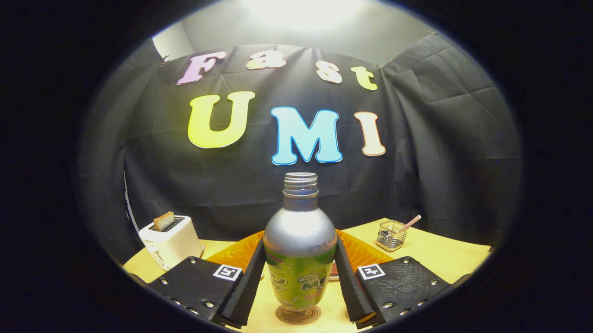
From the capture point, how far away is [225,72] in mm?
552

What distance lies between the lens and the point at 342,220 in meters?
0.678

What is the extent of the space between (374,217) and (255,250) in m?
0.806

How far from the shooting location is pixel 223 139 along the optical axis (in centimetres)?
53.9

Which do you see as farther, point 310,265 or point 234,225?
point 234,225

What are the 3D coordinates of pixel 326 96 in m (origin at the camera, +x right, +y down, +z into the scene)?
(0.133, -0.453, 0.695)

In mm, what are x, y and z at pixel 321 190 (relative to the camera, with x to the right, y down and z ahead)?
(89, 92, 652)

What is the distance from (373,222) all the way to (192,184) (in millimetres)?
857

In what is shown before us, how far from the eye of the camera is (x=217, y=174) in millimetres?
533

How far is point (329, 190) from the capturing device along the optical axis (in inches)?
26.11

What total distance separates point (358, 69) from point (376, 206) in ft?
3.603

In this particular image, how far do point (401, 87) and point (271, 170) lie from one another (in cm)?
116.9

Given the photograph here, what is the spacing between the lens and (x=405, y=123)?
0.847 m

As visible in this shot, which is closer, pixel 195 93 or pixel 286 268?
pixel 286 268

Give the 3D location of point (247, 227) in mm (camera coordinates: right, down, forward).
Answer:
(-220, 259, 558)

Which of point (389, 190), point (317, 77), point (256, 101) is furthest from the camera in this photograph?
point (389, 190)

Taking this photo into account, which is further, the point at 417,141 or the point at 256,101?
the point at 417,141

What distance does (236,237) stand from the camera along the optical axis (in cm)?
54.7

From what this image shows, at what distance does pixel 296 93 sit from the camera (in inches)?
25.37

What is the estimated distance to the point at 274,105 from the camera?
60.9cm

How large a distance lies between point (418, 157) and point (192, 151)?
1227mm

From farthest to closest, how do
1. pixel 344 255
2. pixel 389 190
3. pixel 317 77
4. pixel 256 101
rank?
pixel 389 190, pixel 317 77, pixel 256 101, pixel 344 255

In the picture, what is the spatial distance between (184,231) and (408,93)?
1.474 metres
